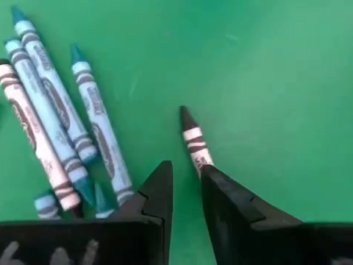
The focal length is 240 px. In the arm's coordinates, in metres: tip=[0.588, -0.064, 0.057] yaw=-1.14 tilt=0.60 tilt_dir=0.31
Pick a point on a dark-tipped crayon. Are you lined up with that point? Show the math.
Dark-tipped crayon: at (193, 140)
Going straight down, the gripper lands at: (188, 175)
Error right in the image ≈ 0.002 m
Error up in the image ≈ 0.017 m
Image right, in the arm's axes = (cos(yaw), sin(yaw)) = (cos(-1.14), sin(-1.14)) = (0.418, -0.909)
Image up, in the arm's axes = (-sin(yaw), cos(yaw)) = (0.909, 0.418)
Move = error right · image right + error up · image up = 0.002 · (0.418, -0.909) + 0.017 · (0.909, 0.418) = (0.016, 0.005) m
Target = tip + move = (0.588, -0.064) + (0.016, 0.005) = (0.604, -0.059) m
Distance to move = √(0.016² + 0.005²) = 0.017 m
Lined up (within 0.02 m)? 0.017 < 0.02, so yes
